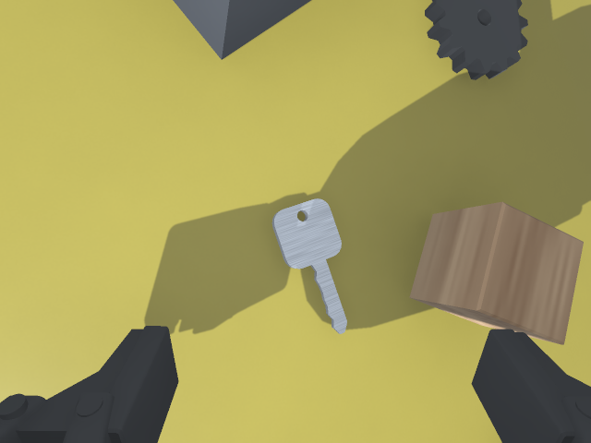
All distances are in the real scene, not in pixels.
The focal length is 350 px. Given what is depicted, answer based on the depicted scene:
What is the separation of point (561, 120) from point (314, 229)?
0.451 ft

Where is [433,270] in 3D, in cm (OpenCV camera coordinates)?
(5.0, 1.8, 12.7)

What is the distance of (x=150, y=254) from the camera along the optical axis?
0.366 ft

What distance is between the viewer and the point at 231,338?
0.380ft

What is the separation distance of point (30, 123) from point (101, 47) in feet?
0.11

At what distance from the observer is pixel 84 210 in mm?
108

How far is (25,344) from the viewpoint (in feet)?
0.33

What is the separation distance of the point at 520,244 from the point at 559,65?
11.9 centimetres

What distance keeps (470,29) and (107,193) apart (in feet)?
0.51

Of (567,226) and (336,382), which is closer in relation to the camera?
(336,382)

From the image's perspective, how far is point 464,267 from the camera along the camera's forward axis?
114 mm

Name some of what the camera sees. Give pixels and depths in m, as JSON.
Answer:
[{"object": "gear", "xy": [477, 39], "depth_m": 0.147}, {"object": "cube", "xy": [500, 270], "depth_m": 0.105}, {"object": "key", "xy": [312, 249], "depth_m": 0.123}]

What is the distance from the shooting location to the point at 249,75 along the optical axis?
0.415ft

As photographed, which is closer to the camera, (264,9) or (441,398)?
(264,9)

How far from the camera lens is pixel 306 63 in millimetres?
133

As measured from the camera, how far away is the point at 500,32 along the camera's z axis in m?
0.15

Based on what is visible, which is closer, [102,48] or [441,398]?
[102,48]

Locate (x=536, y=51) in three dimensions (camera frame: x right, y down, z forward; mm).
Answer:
(115, -81, 167)
